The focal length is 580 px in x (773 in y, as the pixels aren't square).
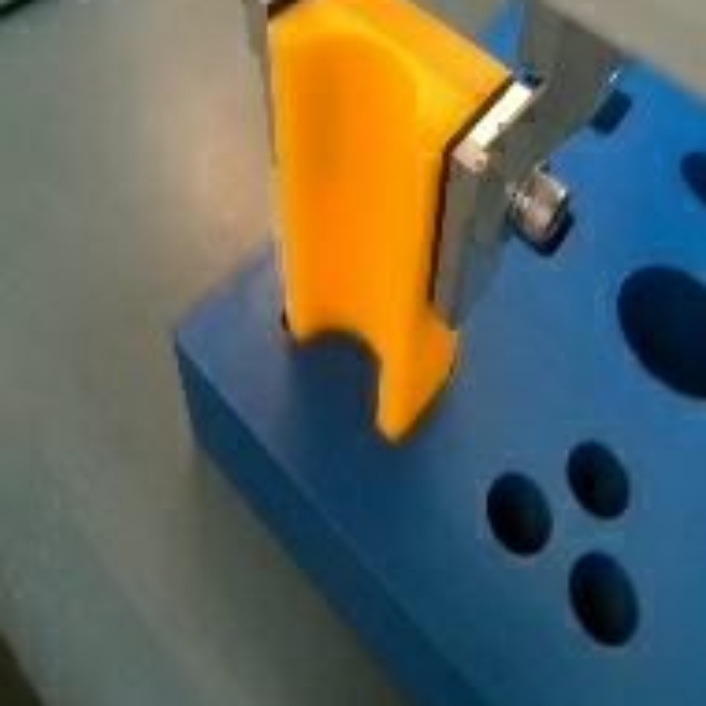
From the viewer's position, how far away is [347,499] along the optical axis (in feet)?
0.54

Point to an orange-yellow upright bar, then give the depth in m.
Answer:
(358,209), 0.151 m

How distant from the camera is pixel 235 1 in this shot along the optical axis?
13.89 inches

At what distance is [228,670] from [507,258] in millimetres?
141

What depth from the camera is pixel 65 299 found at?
246mm

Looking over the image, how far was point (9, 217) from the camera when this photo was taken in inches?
10.39

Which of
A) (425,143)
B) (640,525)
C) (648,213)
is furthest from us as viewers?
(648,213)

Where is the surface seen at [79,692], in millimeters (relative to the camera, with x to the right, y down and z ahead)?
(-85, 80, 181)

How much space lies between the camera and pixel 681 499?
0.552ft

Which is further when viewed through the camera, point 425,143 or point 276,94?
point 276,94

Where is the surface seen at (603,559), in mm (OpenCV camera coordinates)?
(69, 43, 161)

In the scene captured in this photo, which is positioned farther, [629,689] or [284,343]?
[284,343]

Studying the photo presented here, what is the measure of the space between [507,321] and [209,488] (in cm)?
11.5

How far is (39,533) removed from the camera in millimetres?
202

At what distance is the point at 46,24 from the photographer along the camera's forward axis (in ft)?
1.09

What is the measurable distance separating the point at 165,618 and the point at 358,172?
0.13 metres

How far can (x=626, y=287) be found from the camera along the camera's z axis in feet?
0.69

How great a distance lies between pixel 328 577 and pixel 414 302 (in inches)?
3.21
